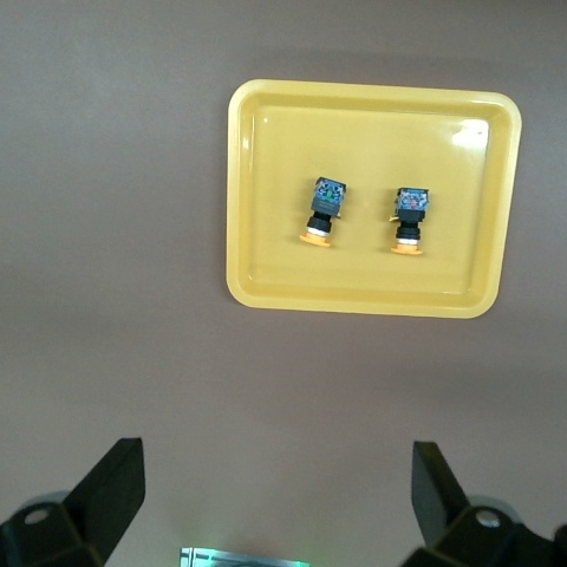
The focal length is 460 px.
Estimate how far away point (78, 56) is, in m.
0.53
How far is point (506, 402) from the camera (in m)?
0.62
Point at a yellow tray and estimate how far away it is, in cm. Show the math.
Location: (378, 141)
Opposite edges: (228, 191), (510, 206)
Span in the image = √((510 - 228)² + (206 - 191)²) = 282 px
True span ≈ 33.3 cm
Distance from the camera = focal length · true span / span in the image = 460 · 33.3 / 282 = 54.3 cm
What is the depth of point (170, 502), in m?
0.66
